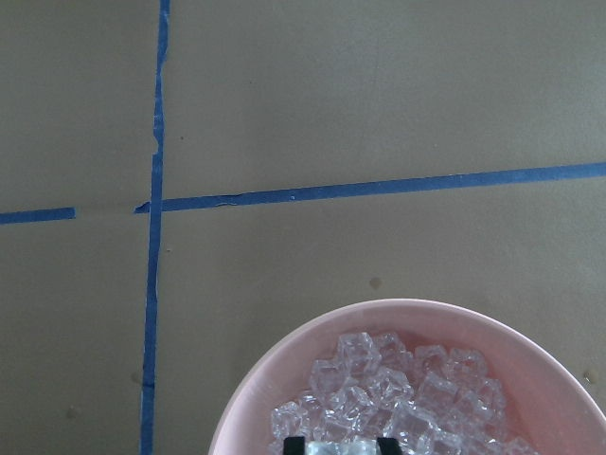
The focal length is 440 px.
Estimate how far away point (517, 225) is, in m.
0.318
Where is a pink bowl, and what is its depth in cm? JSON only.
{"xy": [552, 411], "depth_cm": 22.7}
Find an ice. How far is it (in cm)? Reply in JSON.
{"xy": [356, 350], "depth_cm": 26.9}
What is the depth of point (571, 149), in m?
0.324
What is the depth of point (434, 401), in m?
0.261
